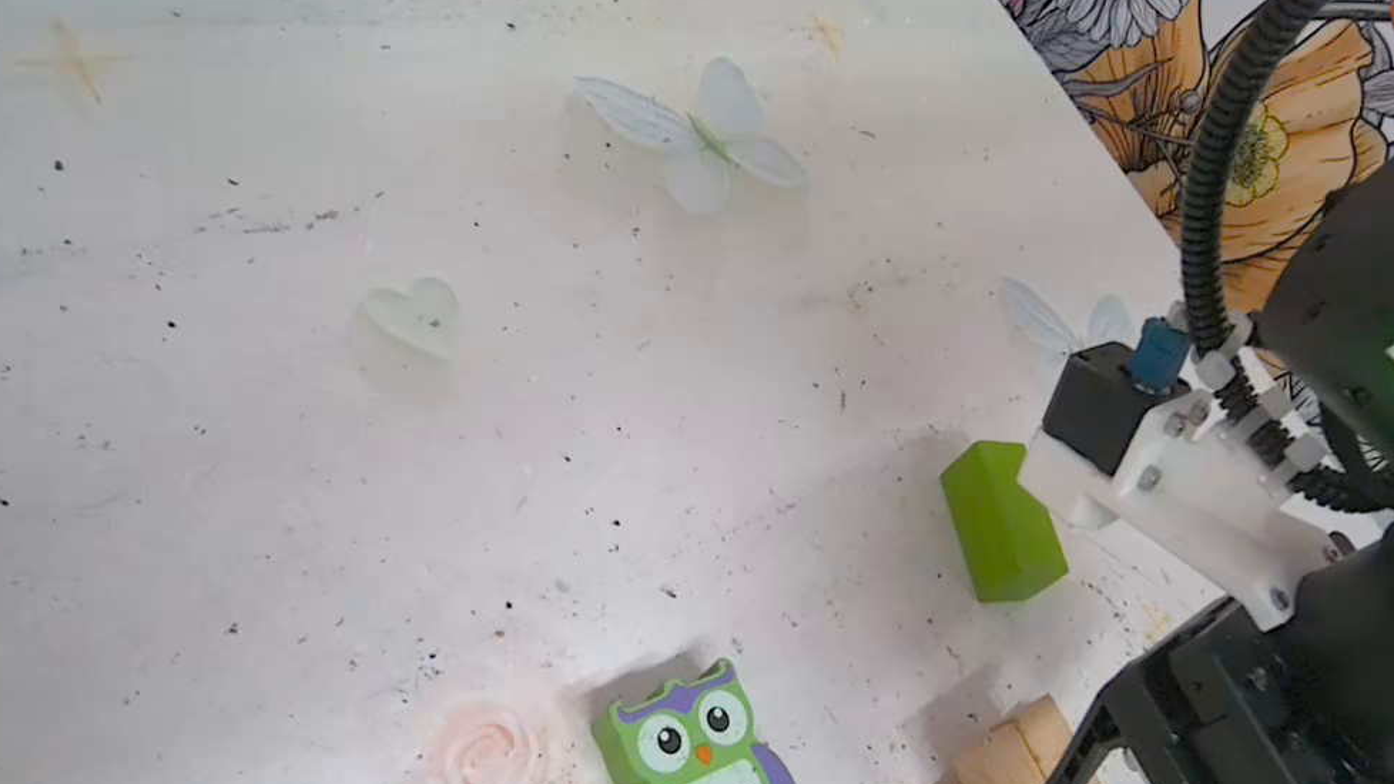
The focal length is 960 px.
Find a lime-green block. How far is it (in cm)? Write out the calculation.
Position in the image: (1009, 538)
Edge pixels: (978, 442), (1027, 597)
Size in pixels = sqrt((1027 - 978)^2 + (597 - 442)^2) = 163 px
Real size ≈ 6.6 cm
Distance from the camera = focal length * real size / size in pixels = 960 * 6.6 / 163 = 38.9 cm
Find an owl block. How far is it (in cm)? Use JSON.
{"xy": [704, 781], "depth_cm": 30.6}
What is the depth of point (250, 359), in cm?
31.6
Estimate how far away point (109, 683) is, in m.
0.26
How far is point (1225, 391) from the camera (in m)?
0.26
